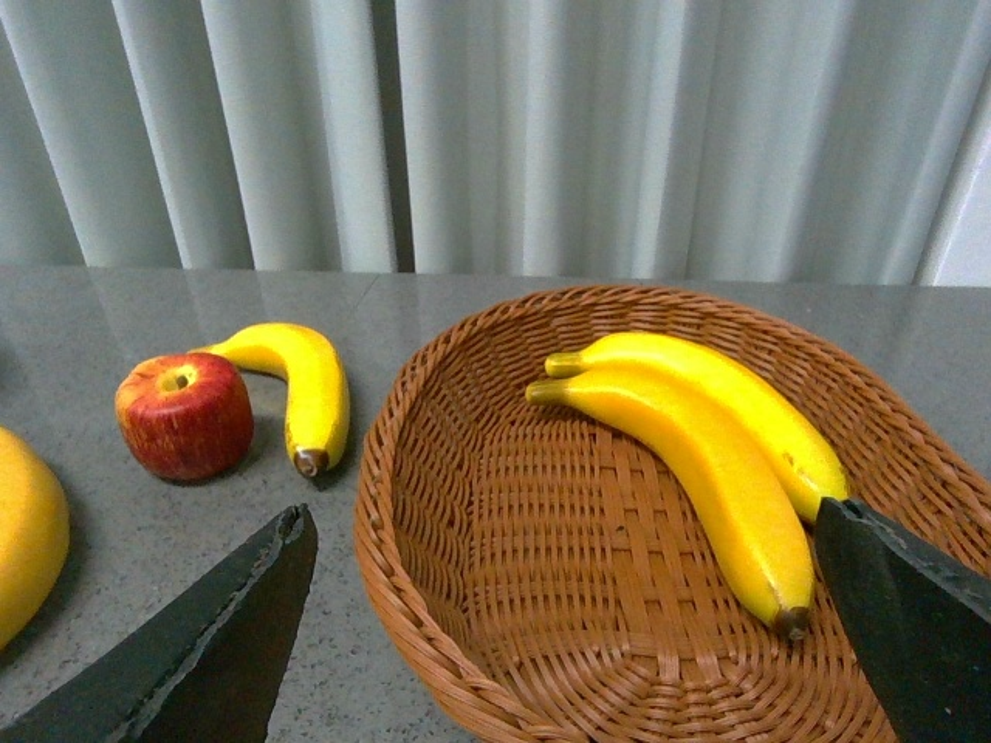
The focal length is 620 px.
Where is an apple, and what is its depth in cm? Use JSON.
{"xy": [180, 403], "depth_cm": 33.1}
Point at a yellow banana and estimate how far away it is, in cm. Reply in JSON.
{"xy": [807, 465], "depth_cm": 29.7}
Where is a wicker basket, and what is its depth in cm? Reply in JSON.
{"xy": [542, 576], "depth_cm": 28.0}
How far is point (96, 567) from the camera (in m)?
0.30
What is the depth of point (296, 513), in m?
0.10
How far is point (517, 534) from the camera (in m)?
0.30
